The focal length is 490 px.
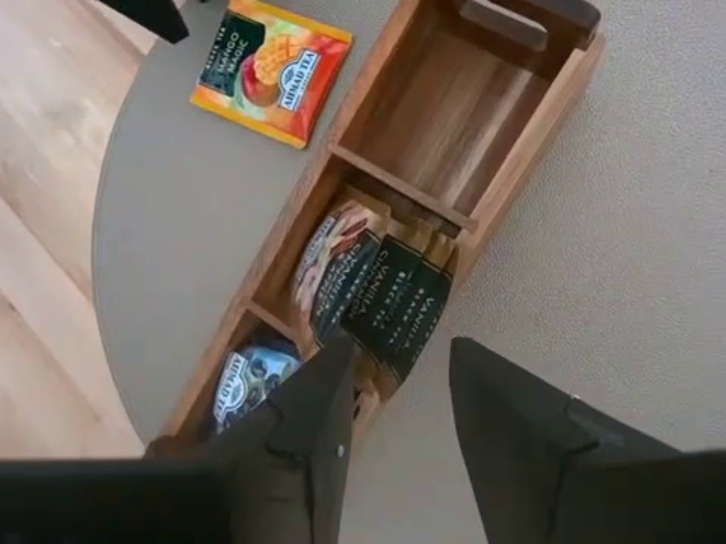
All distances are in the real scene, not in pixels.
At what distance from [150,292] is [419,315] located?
0.18 meters

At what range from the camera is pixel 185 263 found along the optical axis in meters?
0.28

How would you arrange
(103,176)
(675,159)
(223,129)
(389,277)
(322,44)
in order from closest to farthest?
(389,277) < (675,159) < (322,44) < (223,129) < (103,176)

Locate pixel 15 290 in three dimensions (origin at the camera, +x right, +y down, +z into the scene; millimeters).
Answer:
(-230, 13, 320)

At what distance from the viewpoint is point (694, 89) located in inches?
8.26

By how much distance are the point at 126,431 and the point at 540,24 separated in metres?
0.30

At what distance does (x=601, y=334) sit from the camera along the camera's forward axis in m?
0.22

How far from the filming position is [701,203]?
208mm

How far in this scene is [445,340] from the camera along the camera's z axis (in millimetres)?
238

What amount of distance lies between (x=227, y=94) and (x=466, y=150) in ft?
0.45

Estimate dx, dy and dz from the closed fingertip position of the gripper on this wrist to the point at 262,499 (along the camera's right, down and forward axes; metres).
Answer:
(-0.018, -0.001, -0.070)

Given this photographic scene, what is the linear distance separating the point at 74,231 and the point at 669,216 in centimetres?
32.8

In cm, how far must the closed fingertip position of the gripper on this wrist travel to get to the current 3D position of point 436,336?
13.4

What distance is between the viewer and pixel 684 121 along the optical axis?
0.692ft

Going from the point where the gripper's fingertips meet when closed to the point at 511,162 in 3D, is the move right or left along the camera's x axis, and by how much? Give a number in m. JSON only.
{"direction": "right", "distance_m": 0.047}

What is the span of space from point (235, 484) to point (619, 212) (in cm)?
22.4

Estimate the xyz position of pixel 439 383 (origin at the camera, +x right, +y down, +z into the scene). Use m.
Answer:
(0.037, 0.054, 0.238)

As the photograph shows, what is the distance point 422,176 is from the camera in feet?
0.77

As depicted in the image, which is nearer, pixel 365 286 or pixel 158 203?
pixel 365 286

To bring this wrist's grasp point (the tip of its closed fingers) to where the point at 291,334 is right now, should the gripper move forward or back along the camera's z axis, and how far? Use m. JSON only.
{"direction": "forward", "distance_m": 0.099}

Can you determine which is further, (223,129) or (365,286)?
(223,129)

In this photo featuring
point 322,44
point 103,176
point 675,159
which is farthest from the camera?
point 103,176

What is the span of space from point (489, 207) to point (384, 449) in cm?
13.2

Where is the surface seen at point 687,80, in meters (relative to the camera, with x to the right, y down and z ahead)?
(0.140, -0.082, 0.211)

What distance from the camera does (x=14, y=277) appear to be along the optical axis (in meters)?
0.32

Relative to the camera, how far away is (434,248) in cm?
18.2

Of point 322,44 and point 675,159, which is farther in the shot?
point 322,44
